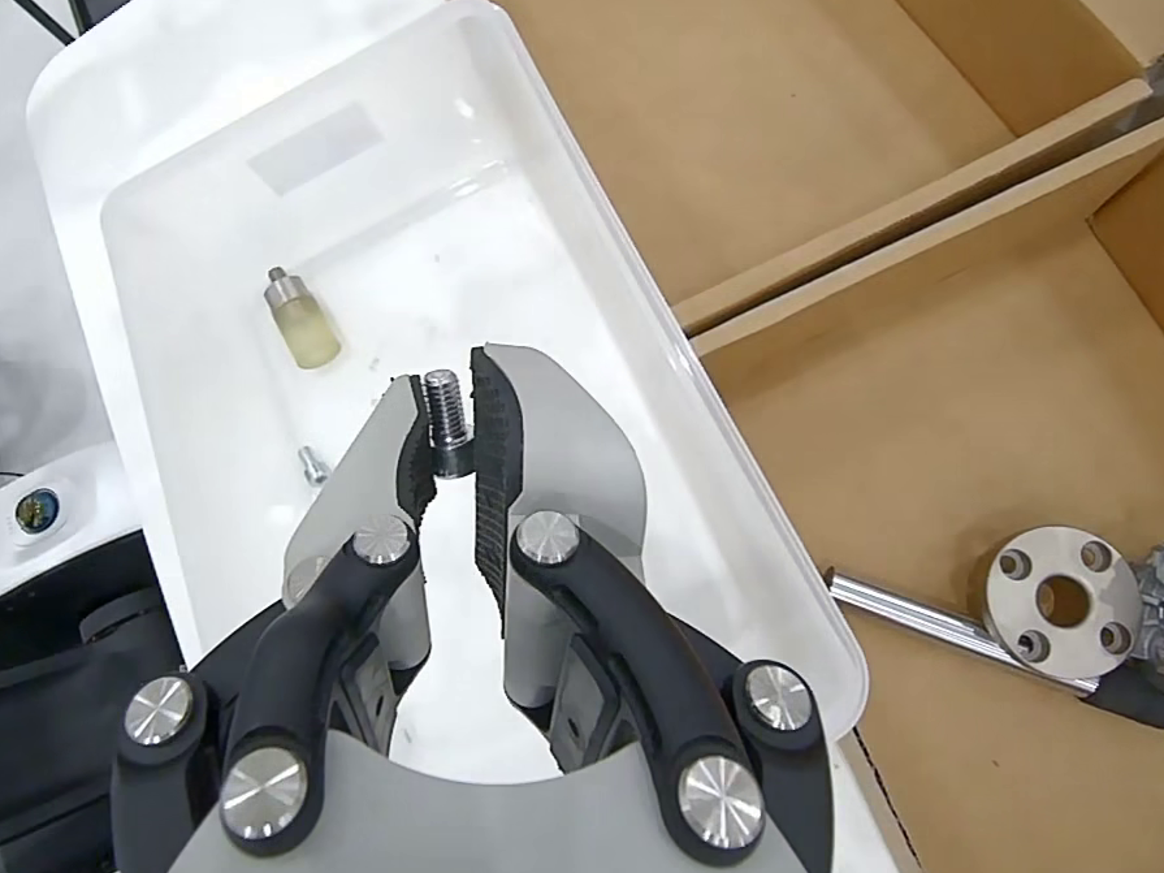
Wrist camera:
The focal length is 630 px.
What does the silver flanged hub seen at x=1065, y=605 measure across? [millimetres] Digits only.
58
